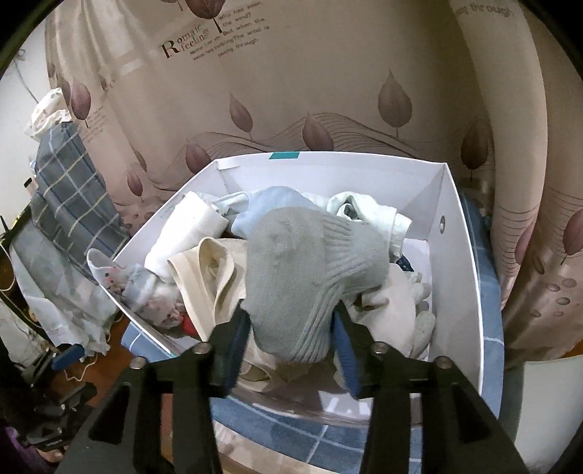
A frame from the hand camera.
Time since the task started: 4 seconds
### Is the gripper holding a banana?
No, it isn't.

### So is the white box near x=456, y=255 further from the camera than 22 centimetres, would you say? (Y/N)
N

### farther from camera: the spot at pixel x=143, y=326 or the spot at pixel x=351, y=180?
the spot at pixel x=351, y=180

### From where the camera stands, is the spot at pixel x=326, y=57 or the spot at pixel x=251, y=225 closer?
the spot at pixel x=251, y=225

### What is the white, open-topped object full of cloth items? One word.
Box

### Which lies at a shorter distance from the camera: the spot at pixel x=246, y=233 or the spot at pixel x=248, y=109?
the spot at pixel x=246, y=233

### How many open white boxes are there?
There is one open white box.

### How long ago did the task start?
The task started 4 seconds ago.

